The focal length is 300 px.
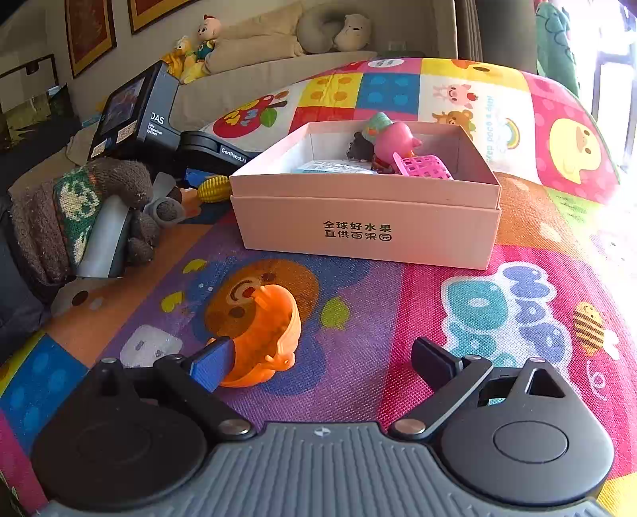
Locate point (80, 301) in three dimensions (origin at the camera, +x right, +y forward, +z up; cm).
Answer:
(-24.4, 22.5, -3.2)

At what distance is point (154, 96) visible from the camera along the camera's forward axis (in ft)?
0.547

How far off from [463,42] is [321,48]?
638 mm

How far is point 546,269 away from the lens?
0.189m

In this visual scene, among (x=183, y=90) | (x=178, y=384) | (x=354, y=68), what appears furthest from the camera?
(x=183, y=90)

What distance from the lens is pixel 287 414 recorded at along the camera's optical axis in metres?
0.136

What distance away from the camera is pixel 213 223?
1.003 feet

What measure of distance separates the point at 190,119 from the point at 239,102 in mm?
302

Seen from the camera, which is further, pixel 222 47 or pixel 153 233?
pixel 222 47

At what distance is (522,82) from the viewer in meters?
0.354

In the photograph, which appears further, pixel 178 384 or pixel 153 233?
pixel 153 233

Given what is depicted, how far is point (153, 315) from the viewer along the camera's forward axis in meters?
0.200

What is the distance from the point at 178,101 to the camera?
1.176 meters

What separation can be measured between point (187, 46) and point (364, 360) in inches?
69.25

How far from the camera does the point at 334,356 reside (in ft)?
0.531

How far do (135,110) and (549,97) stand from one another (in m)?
0.590

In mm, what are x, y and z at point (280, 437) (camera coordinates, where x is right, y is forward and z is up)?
(-9, 53, -34)

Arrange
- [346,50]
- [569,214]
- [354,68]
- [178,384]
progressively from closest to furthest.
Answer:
[178,384]
[569,214]
[354,68]
[346,50]

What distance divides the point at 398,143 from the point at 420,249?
0.484 ft

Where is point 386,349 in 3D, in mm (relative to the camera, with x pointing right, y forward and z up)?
(36, 161, -45)

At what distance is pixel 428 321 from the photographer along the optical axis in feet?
0.568

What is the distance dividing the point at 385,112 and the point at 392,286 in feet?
1.094

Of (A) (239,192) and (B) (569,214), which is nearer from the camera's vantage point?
(A) (239,192)
